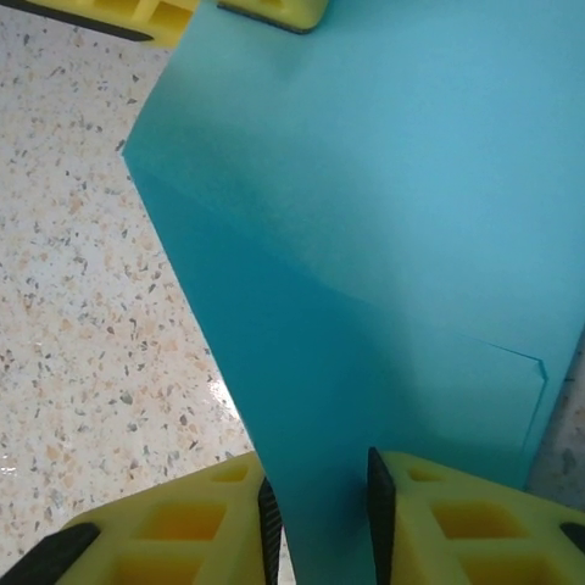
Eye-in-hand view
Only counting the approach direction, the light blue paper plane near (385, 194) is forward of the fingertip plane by 1 in.
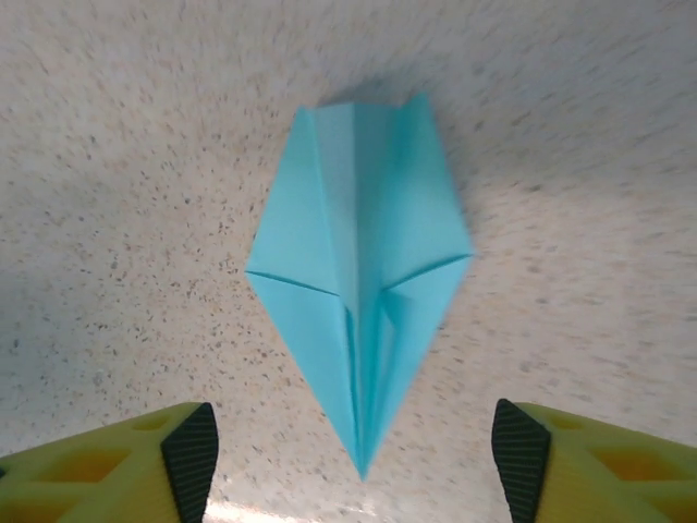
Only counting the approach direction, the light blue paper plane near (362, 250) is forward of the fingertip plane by 5 in.
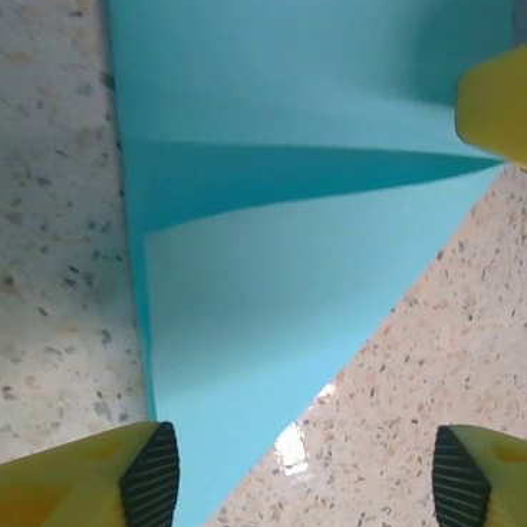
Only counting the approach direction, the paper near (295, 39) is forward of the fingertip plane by 4 in.
